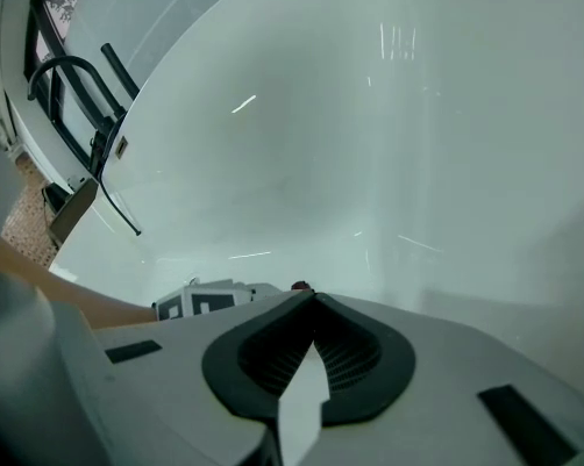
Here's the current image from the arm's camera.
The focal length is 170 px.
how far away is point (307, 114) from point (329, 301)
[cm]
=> about 23.9 cm
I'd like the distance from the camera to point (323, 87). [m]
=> about 0.182 m
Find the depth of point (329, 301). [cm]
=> about 9.5 cm
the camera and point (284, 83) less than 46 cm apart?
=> yes
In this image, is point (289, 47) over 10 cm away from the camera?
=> yes
